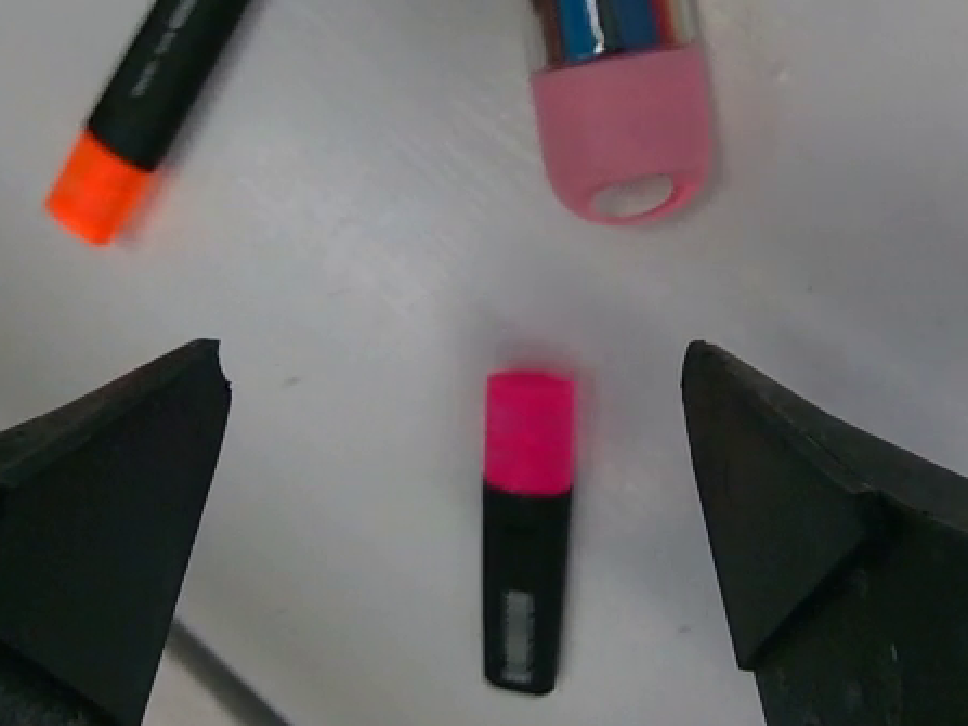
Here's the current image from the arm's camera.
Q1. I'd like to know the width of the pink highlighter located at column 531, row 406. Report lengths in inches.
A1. 1.0 in

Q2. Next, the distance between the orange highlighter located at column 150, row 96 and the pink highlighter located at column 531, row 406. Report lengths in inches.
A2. 5.8 in

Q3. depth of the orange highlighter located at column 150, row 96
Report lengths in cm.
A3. 25.7 cm

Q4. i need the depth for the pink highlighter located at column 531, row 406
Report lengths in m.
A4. 0.244 m

